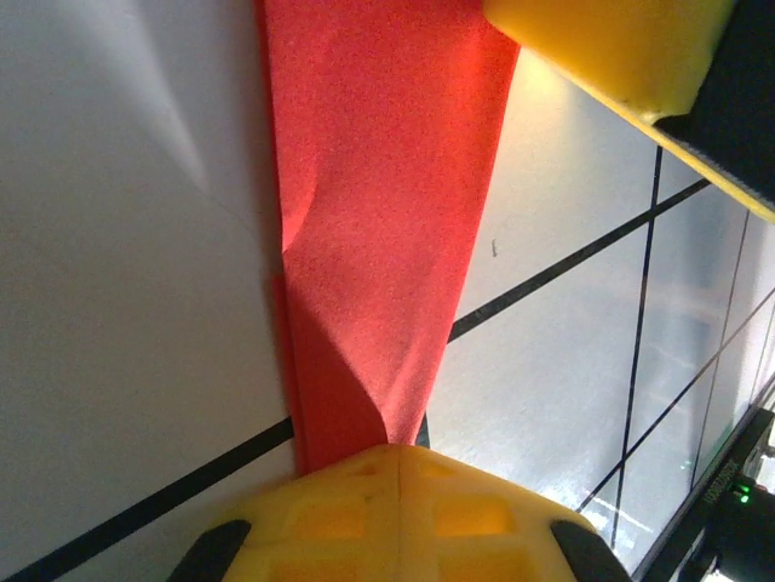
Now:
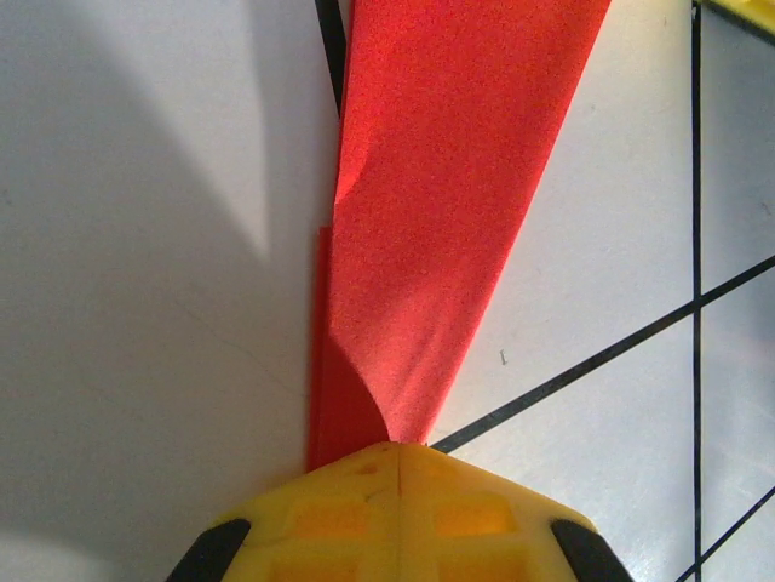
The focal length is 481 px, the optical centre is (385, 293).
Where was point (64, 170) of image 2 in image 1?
out of view
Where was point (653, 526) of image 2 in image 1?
[602, 422]
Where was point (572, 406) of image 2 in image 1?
[552, 305]
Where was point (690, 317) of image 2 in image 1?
[648, 224]
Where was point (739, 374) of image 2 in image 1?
[676, 282]
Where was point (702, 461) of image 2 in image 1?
[642, 362]
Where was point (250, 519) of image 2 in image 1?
on the gripper
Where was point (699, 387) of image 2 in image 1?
[647, 293]
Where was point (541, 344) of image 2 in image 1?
[532, 240]
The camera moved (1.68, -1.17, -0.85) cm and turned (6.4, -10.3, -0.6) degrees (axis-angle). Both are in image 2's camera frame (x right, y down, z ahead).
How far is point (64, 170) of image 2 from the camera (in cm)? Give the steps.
In image 1: out of view, so can't triangulate
Estimated depth ~ 6.2 cm
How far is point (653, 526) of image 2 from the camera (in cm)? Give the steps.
In image 1: (602, 422)
Lens distortion: small
Without the rotation = (602, 422) rotated by (-6.4, 10.3, 0.6) degrees = (727, 503)
Disparity in x = 727 - 653 = 74 px
Pixels from centre = 727 - 385 = 342 px
Depth = (focal length * move right - pixels from centre * move ahead) / disparity = (481 * 1.68 - 342 * (-0.85)) / 74 = (808.08 - (-290.7)) / 74 = 1098.78 / 74 = 14.8 cm
